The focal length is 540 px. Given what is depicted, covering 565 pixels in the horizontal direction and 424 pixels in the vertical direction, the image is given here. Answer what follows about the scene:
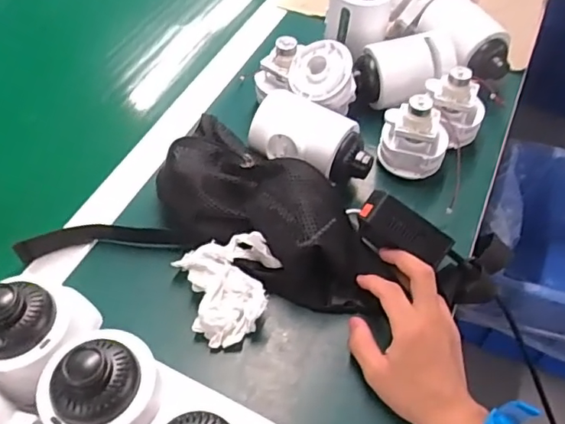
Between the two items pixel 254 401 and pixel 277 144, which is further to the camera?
pixel 277 144

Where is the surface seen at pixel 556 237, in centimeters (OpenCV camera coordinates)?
(61.4, 5.7, 119.4)

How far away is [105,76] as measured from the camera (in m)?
0.728

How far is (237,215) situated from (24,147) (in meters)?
0.342

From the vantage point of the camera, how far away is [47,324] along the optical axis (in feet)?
1.271

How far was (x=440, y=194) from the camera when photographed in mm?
559

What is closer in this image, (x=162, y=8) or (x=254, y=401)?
(x=254, y=401)

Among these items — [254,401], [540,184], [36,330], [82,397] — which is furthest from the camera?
[540,184]

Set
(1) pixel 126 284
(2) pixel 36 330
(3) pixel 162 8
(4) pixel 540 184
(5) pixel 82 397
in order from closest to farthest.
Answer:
(5) pixel 82 397 → (2) pixel 36 330 → (1) pixel 126 284 → (3) pixel 162 8 → (4) pixel 540 184

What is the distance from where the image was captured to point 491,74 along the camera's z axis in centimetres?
61.6

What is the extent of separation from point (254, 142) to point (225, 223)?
0.098 meters

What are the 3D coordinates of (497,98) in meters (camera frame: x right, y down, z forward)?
(0.243, -0.128, 0.605)

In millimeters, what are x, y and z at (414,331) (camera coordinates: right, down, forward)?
(103, 93, 418)

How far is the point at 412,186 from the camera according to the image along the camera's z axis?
0.570 metres

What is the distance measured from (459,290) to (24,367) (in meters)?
0.347

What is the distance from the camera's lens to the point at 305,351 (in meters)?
0.472

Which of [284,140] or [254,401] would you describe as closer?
[254,401]

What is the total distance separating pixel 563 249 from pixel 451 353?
3.033 feet

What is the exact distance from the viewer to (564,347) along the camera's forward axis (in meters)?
0.991

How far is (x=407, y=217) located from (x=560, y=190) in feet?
2.806

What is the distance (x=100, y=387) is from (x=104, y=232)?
219 millimetres

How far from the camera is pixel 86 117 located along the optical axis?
0.702 metres

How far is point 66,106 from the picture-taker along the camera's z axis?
71.3cm
